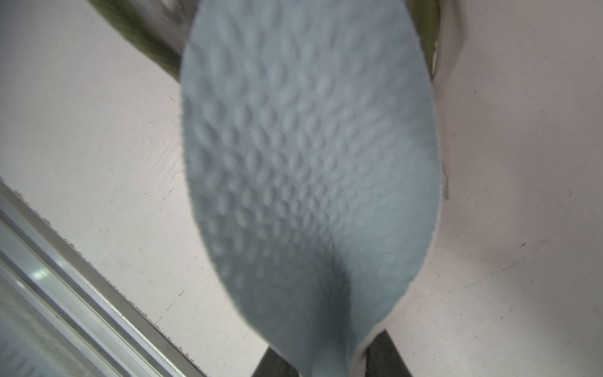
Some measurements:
(1) Need the farther of point (101, 214) and point (559, 155) from the camera. Reply in plain English.
Solution: Point (101, 214) is the farther one.
(2) Need the farther of point (484, 338) and point (90, 294) from the camera. Reply in plain English.
Solution: Point (90, 294) is the farther one.
(3) Let me check the distance from point (559, 155) to point (484, 338). Answer in inches. Reply in plain English.
Solution: I'd say 5.4 in.
(4) distance from camera to point (222, 311) in inches? Reply in plain English.
Solution: Around 7.1 in.
(5) Range to point (417, 349) in inches? Reply in plain English.
Solution: Its depth is about 6.5 in.
(6) Give the depth of point (151, 215) relative to the camera. Answer in inches. Reply in plain English.
Solution: The depth is 7.1 in.
